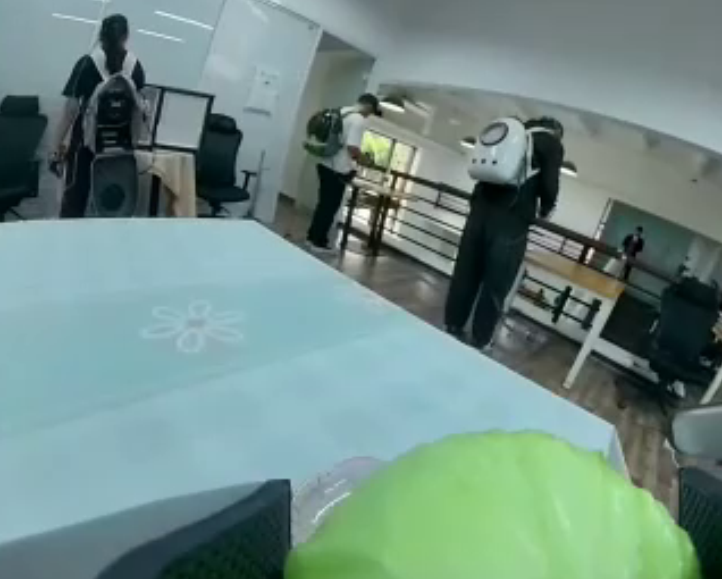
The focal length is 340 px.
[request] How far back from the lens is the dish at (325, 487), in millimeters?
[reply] 299
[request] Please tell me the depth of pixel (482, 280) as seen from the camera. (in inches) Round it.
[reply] 86
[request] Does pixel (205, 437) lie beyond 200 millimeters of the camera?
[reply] Yes
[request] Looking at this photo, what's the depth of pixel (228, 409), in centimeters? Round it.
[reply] 40
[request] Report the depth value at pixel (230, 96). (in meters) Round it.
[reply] 3.61
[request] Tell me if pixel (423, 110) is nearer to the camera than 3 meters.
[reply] No
